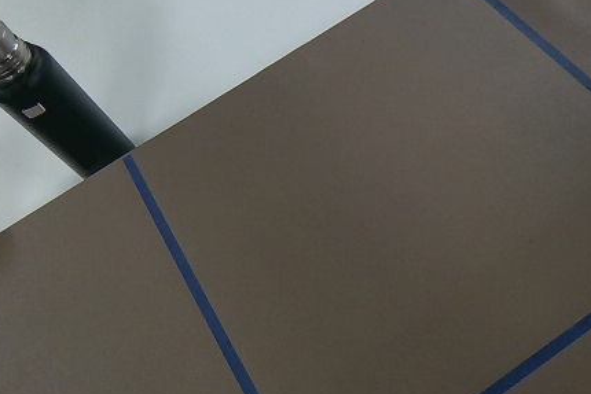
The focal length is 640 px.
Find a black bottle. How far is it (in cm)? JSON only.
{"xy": [22, 77], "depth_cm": 59.7}
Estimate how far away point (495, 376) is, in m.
0.487
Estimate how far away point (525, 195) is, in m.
0.553
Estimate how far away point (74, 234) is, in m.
0.615
